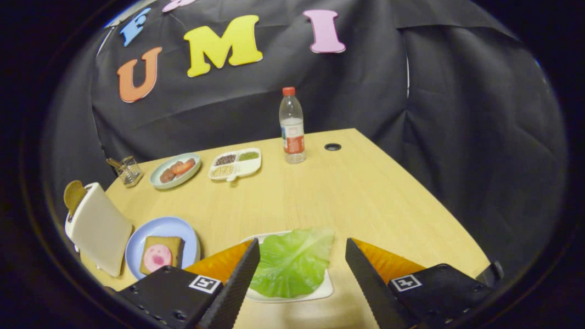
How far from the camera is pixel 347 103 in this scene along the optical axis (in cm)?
78.5

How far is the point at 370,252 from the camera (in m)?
0.105

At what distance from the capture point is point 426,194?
308mm

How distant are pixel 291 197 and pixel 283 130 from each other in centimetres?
20.5

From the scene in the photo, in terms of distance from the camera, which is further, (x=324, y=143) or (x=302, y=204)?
(x=324, y=143)

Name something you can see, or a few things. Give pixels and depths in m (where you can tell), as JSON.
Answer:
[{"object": "white tray", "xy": [320, 293], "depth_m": 0.174}, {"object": "leafy greens", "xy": [293, 263], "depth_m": 0.222}, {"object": "white toaster", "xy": [99, 231]}, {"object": "brown bread slice", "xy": [73, 194]}, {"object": "blue plate", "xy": [141, 237]}, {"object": "bottle", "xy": [292, 126], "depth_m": 0.447}]

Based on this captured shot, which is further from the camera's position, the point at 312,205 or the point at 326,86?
the point at 326,86

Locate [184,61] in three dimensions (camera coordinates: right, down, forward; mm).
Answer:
(-535, -557, 575)

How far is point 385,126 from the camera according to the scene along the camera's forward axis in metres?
0.818

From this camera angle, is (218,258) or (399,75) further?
(399,75)

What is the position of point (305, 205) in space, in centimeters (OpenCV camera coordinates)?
(2.6, 9.7, 35.8)

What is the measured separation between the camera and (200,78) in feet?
2.110

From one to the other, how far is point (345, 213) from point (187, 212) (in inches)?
14.15

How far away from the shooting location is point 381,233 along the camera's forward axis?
25.6cm

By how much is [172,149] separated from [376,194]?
0.924 m

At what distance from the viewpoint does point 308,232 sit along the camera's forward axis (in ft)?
0.939

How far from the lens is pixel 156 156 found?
749 mm

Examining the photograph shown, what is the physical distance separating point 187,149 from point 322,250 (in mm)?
827
